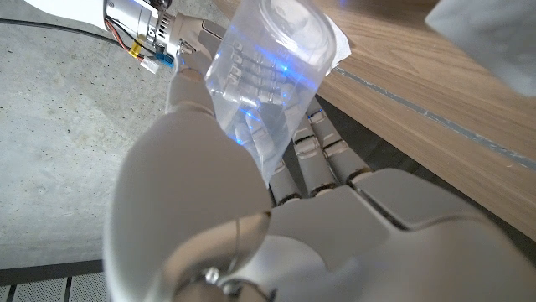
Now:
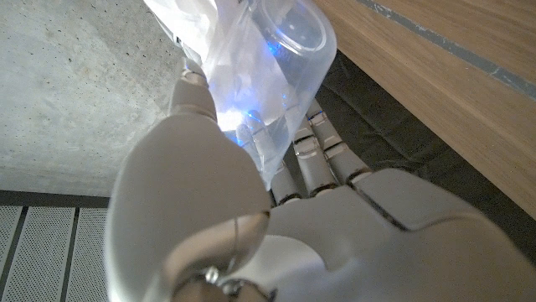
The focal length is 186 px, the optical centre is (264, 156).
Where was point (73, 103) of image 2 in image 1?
[70, 169]
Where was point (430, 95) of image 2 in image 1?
[391, 126]
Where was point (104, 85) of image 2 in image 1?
[100, 148]
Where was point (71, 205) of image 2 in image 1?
[63, 275]
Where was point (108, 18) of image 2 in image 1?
[105, 90]
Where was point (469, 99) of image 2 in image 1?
[419, 130]
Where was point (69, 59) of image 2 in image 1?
[68, 130]
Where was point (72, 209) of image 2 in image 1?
[64, 279]
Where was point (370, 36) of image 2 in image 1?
[335, 84]
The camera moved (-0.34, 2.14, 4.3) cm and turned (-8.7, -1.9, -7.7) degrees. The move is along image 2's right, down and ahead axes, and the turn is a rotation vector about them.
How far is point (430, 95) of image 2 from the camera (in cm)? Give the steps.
Same point in image 1: (391, 126)
Lens distortion: small
With the camera's turn undone = (391, 126) rotated by (8.7, 1.9, 7.7) degrees = (409, 114)
Parallax in x = 409 − 430 = -21 px
Pixels from centre = 409 − 264 = 145 px
Depth = (focal length × move right − pixels from centre × move ahead) / parallax = (186 × (-0.34) − 145 × 4.3) / (-21) = (-63.24 − 623.5) / (-21) = -686.74 / (-21) = 32.7 cm
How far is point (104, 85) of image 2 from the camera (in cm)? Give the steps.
Same point in image 1: (100, 148)
Lens distortion: small, but non-square pixels can throw off triangulation
Estimated depth ≈ 79.6 cm
